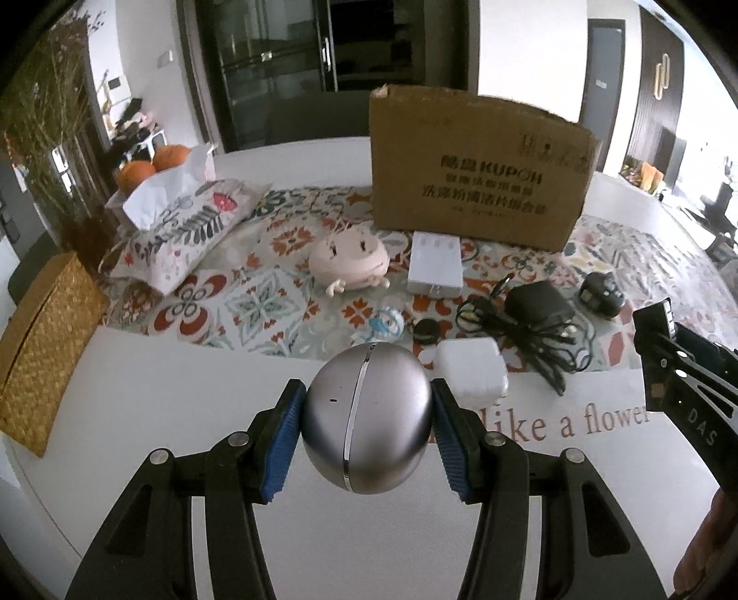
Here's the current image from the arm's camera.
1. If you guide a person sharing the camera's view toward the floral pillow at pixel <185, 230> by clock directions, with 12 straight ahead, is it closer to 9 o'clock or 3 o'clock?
9 o'clock.
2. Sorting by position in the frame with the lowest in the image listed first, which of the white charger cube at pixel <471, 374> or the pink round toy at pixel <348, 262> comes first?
The white charger cube.
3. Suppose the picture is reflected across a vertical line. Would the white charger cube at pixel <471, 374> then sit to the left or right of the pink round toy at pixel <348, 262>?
Left.
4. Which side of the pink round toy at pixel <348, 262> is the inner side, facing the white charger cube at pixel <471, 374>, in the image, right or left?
Right.
